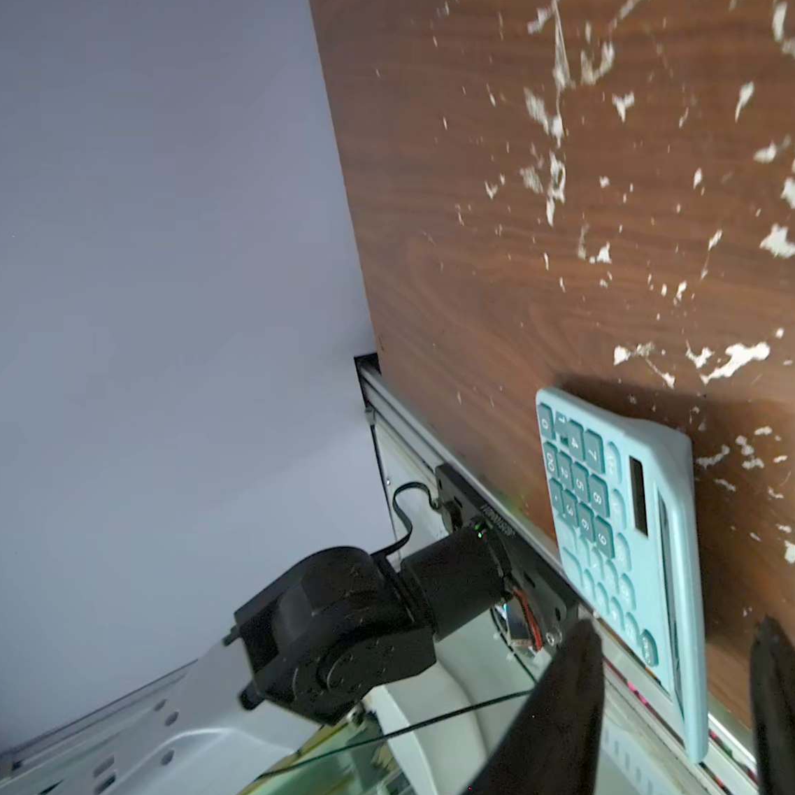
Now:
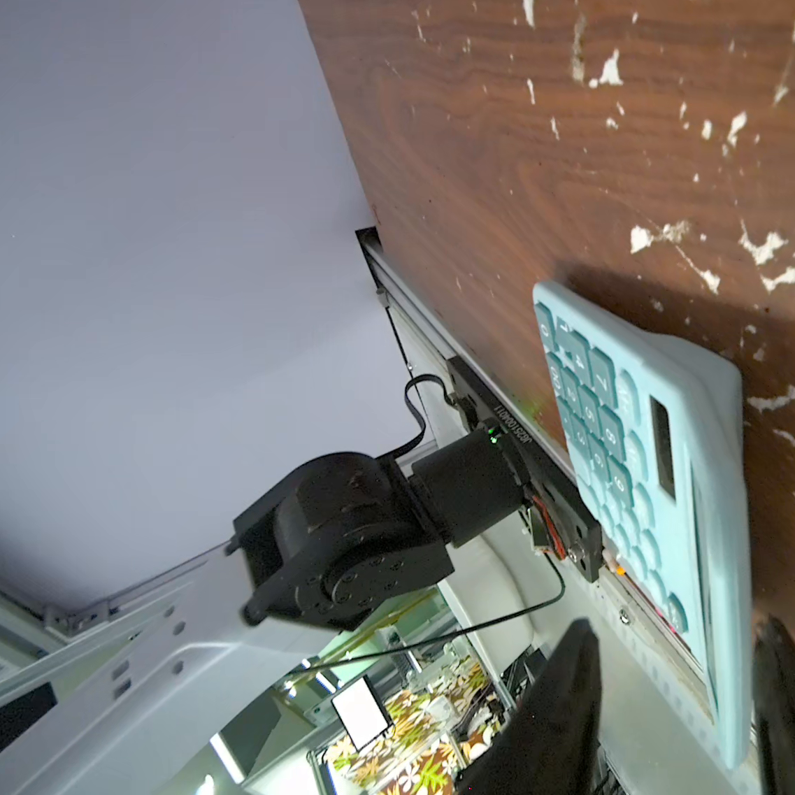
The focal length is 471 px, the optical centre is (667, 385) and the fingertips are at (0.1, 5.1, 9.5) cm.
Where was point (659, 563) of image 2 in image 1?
[634, 604]
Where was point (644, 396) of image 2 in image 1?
[625, 458]
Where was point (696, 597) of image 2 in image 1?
[665, 624]
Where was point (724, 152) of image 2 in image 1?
[674, 302]
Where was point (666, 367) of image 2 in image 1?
[640, 435]
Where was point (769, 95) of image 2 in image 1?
[698, 274]
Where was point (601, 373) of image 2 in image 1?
[592, 447]
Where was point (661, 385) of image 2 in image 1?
[637, 446]
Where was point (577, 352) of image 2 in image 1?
[572, 435]
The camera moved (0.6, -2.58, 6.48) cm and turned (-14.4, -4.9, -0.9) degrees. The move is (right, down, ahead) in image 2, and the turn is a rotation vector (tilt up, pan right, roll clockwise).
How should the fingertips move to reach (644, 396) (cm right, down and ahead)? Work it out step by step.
Match in image 1: (625, 458)
Lens distortion: small, but non-square pixels can throw off triangulation
Estimated depth ≈ 13.3 cm
Right of the camera = (x - centre x) × depth / focal length = (644 - 667) × 13.3 / 471 = -0.6 cm
Down from the camera = (y - centre y) × depth / focal length = (396 - 385) × 13.3 / 471 = 0.3 cm
From the fingertips = (right, down, depth) - fingertips = (-0.6, 0.3, 13.3) - (0.1, 5.1, 9.5) = (-0.7, -4.8, 3.8) cm
Between the fingers? no
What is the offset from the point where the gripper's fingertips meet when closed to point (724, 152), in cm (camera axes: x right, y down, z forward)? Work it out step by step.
Match in image 1: (674, 302)
Lens distortion: small, but non-square pixels can throw off triangulation
Estimated depth ≈ 11.7 cm
Right of the camera ≈ 1.4 cm
Down from the camera ≈ -5.4 cm
From the fingertips = (right, down, depth) - fingertips = (1.4, -5.4, 11.7) - (0.1, 5.1, 9.5) = (1.3, -10.5, 2.2) cm
Between the fingers? no
